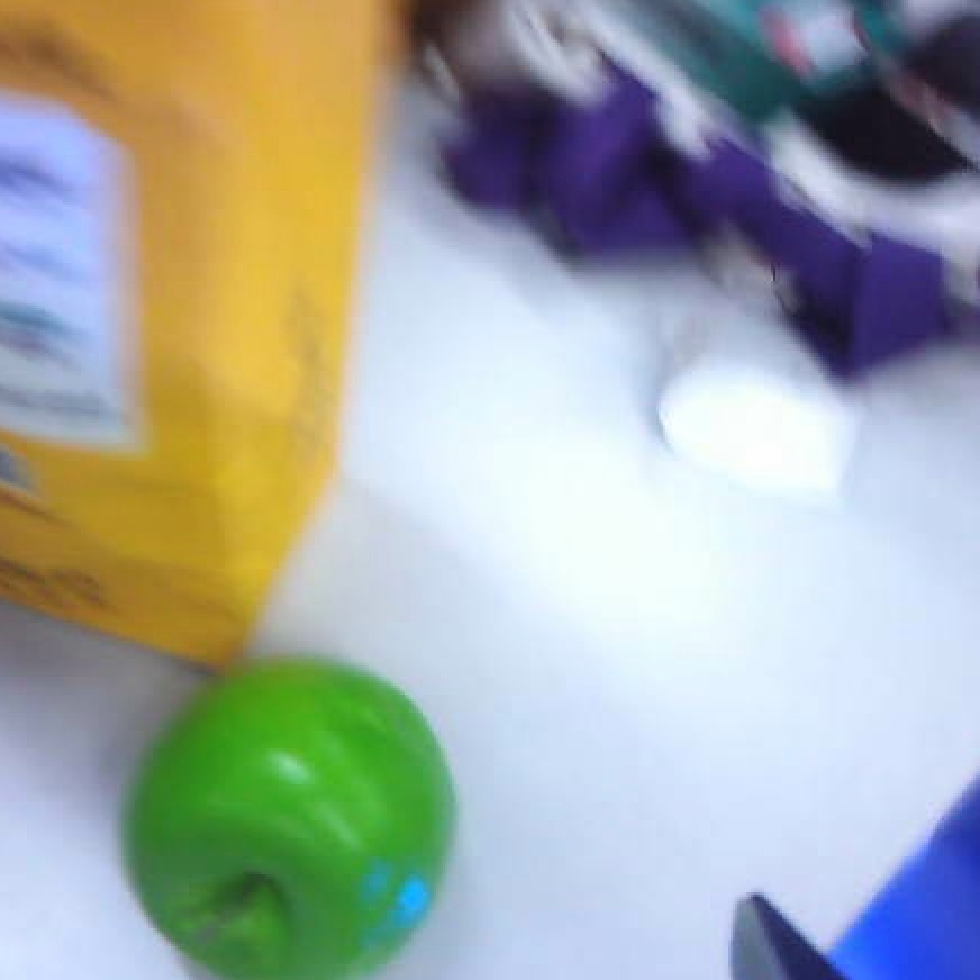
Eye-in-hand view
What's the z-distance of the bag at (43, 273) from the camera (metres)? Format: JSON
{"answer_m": 0.193}
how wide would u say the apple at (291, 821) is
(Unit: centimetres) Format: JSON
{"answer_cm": 7.8}
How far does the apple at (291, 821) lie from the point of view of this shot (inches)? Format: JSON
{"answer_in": 8.9}
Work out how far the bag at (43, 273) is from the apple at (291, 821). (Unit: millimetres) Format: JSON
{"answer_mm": 126}
